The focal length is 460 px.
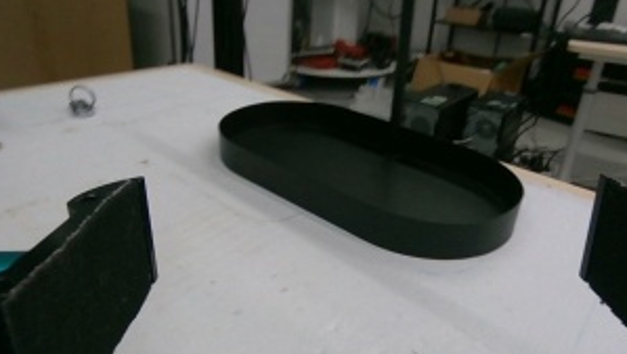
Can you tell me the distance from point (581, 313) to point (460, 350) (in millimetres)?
88

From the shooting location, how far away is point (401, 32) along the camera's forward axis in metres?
0.406

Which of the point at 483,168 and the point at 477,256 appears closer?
the point at 477,256

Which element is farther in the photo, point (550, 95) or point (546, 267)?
point (550, 95)

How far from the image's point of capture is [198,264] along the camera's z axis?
29.5cm

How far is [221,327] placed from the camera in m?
0.248

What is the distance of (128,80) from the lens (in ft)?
2.228

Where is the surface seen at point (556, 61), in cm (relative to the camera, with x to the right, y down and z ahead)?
(129.6, -61.5, 239.8)

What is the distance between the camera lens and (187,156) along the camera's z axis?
0.449 meters

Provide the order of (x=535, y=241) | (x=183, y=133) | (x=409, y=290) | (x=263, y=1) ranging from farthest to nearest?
(x=263, y=1) > (x=183, y=133) > (x=535, y=241) > (x=409, y=290)

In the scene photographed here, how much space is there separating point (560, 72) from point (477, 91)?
91.5 cm

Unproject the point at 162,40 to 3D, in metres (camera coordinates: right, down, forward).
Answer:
(-0.735, -0.665, 2.223)

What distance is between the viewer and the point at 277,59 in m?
2.555

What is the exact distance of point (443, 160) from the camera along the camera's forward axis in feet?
1.433

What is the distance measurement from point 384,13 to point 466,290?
3247 millimetres

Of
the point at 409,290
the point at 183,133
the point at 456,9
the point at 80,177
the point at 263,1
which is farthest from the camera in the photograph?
the point at 456,9

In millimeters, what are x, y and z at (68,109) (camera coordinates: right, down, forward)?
(-297, -81, 553)

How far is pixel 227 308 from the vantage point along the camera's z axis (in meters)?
0.261

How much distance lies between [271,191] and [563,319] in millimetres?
230

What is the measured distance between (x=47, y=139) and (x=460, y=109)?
149.3 cm

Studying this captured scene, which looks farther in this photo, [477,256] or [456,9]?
[456,9]

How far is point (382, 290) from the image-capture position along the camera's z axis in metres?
0.281

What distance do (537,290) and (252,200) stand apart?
0.218 m
